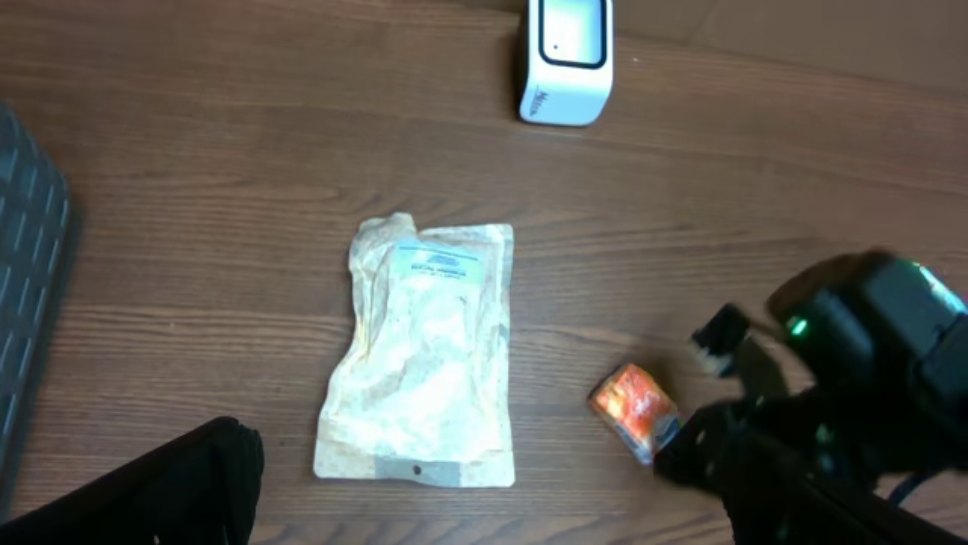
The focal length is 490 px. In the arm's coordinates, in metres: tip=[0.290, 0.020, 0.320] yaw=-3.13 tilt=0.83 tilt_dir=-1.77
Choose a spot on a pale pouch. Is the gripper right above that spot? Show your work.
Pale pouch: at (415, 424)
Spot straight below the gripper: (395, 449)
Error right in the picture ≈ 0.013 m
Error up in the picture ≈ 0.019 m
Picture right, in the arm's axes = (cos(yaw), sin(yaw)) = (cos(-3.13), sin(-3.13)) = (-1.000, -0.012)
Picture up, in the arm's axes = (-sin(yaw), cos(yaw)) = (0.012, -1.000)
Move = error right · picture right + error up · picture up = 0.013 · (-1.000, -0.012) + 0.019 · (0.012, -1.000) = (-0.013, -0.019) m
Target = tip + move = (0.290, 0.020) + (-0.013, -0.019) = (0.277, 0.001) m
Length of the move = √((-0.013)² + (-0.019)²) = 0.023 m
Lined up (within 0.02 m)? 0.023 ≥ 0.02, so no
